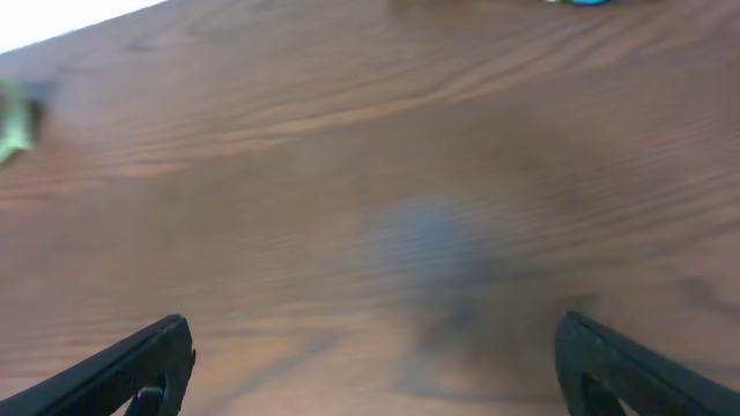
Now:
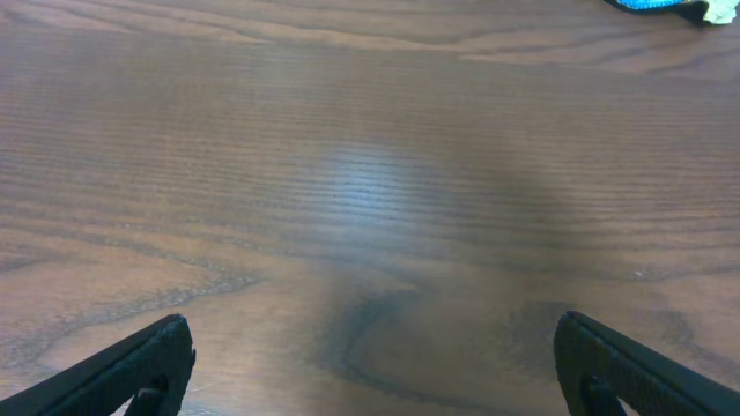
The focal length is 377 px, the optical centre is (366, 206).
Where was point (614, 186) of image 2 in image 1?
[612, 176]
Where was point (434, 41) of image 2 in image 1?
[423, 92]
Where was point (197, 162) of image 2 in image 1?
[266, 255]
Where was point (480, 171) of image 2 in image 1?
[490, 197]
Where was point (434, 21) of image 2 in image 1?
[419, 74]
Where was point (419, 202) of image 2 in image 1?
[445, 239]
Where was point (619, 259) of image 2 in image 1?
[631, 241]
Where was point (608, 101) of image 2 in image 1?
[590, 97]
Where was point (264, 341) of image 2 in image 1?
[353, 383]
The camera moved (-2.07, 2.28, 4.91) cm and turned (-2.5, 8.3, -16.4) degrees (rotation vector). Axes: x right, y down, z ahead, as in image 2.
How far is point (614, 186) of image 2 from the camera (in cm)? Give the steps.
In image 1: (612, 176)
Lens distortion: small
Without the rotation = (612, 176) rotated by (2.5, -8.3, 16.4) degrees = (542, 221)
Disparity in x = 542 - 614 = -72 px
Pixels from centre = 542 - 366 = 176 px
Depth = (focal length · move right - pixels from centre · move ahead) / disparity = (377 · (-2.07) - 176 · 4.91) / (-72) = (-780.39 - 864.16) / (-72) = -1644.55 / (-72) = 22.8 cm
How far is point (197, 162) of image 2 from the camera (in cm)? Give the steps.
In image 1: (266, 255)
Lens distortion: small
Without the rotation = (266, 255) rotated by (2.5, -8.3, 16.4) degrees = (198, 201)
Disparity in y = 201 - 162 = 39 px
Pixels from centre = 201 - 206 = -5 px
Depth = (focal length · move down - pixels from centre · move ahead) / disparity = (377 · 2.28 - (-5) · 4.91) / 39 = (859.56 - (-24.55)) / 39 = 884.11 / 39 = 22.7 cm
